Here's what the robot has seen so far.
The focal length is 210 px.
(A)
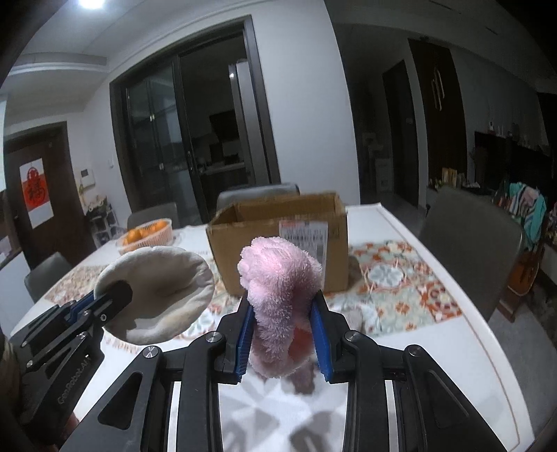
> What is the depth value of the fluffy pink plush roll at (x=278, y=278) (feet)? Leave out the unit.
0.3
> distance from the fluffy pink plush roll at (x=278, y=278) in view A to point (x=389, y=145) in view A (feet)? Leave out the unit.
12.7
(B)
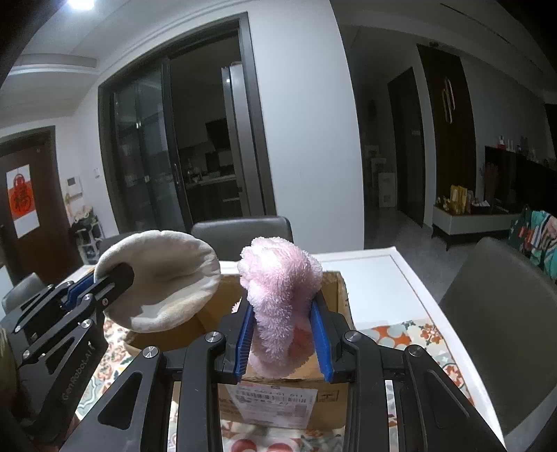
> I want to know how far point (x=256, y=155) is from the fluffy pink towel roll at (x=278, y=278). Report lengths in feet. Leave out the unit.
4.6
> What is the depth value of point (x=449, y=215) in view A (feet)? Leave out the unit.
1.4
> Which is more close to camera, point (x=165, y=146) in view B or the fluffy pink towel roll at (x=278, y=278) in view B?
fluffy pink towel roll at (x=278, y=278) in view B
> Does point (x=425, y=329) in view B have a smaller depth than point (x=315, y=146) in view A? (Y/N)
Y
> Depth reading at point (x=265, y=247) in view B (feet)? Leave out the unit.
0.4
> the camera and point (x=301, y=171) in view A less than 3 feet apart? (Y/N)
N
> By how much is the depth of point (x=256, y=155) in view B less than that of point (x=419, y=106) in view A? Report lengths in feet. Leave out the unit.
1.5
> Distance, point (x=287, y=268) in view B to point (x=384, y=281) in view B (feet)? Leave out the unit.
1.4
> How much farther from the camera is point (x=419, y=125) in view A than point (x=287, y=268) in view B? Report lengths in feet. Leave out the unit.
6.1
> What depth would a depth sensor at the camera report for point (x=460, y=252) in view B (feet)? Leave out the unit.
5.4
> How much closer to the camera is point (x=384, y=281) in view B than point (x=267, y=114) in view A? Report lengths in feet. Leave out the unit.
3.0
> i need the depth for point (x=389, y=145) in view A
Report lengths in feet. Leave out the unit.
10.1
